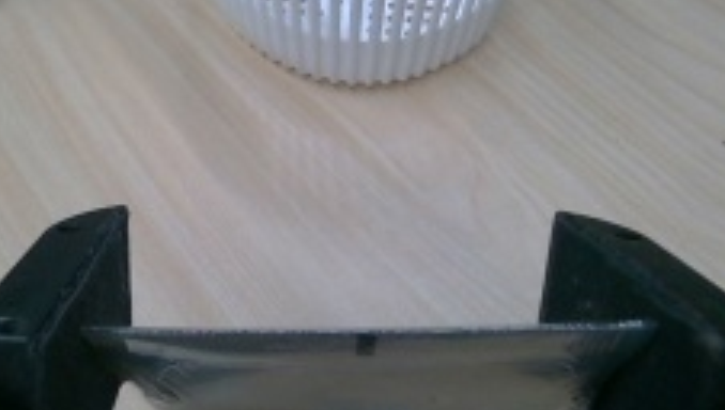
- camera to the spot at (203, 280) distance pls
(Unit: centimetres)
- 25.0 centimeters
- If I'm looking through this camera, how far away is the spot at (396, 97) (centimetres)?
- 30.1 centimeters
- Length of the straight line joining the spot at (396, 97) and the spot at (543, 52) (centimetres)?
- 7.1 centimeters
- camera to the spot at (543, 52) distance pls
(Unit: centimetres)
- 31.9 centimeters
